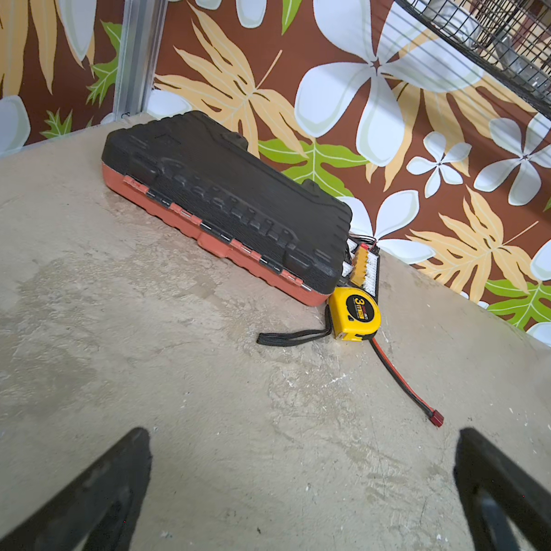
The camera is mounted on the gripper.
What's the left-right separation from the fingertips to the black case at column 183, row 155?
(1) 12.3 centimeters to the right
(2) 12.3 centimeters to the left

2

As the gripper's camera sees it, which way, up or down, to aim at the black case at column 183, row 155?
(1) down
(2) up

2

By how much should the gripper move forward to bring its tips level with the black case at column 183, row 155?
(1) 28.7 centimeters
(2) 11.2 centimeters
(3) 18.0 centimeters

1

